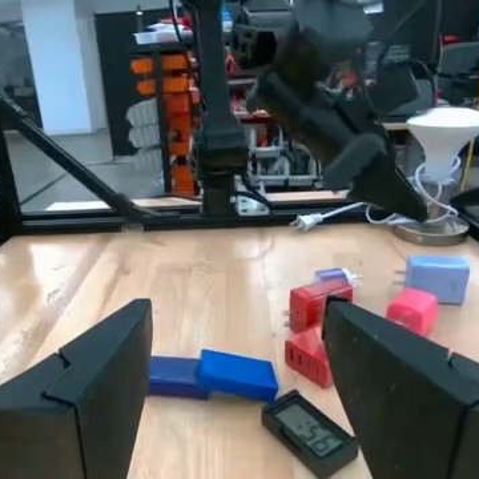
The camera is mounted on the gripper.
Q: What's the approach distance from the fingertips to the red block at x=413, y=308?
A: 25.2 cm
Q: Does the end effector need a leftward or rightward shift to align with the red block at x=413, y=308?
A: right
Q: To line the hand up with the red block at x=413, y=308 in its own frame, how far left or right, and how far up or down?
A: right by 19.0 cm; down by 13.8 cm
